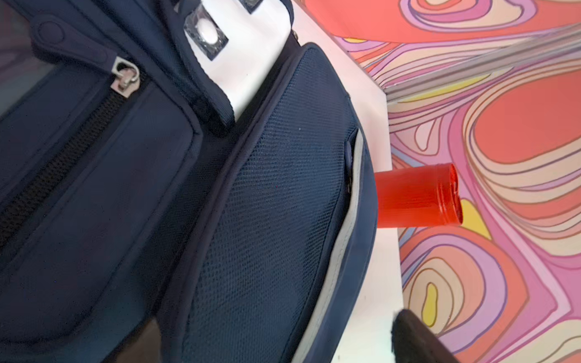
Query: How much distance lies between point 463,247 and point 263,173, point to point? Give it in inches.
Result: 26.7in
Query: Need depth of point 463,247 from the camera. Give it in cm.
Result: 68.7cm
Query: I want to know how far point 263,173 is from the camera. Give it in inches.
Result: 6.6in
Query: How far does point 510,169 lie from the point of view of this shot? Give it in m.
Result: 0.658m
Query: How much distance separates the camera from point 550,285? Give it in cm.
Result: 59.5cm
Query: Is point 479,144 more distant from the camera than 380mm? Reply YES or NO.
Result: YES
